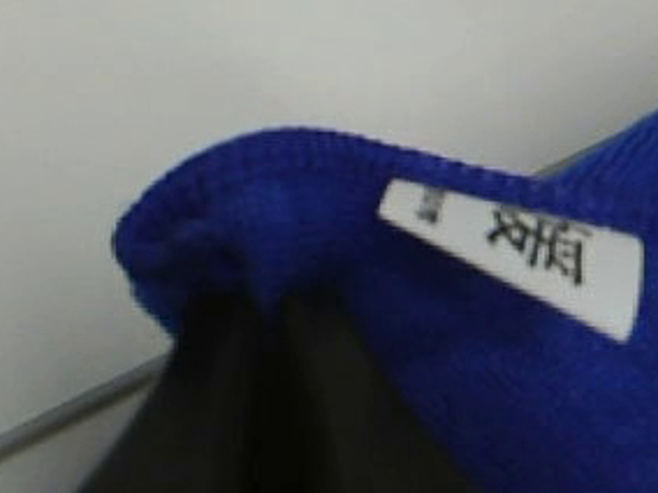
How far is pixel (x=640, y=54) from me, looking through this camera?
0.234 m

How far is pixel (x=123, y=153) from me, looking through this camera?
0.217 m

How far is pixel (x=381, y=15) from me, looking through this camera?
0.235 m

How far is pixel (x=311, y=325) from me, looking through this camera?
0.110 m

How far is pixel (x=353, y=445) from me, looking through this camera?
0.090 m

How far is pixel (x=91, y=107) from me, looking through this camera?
0.222 m

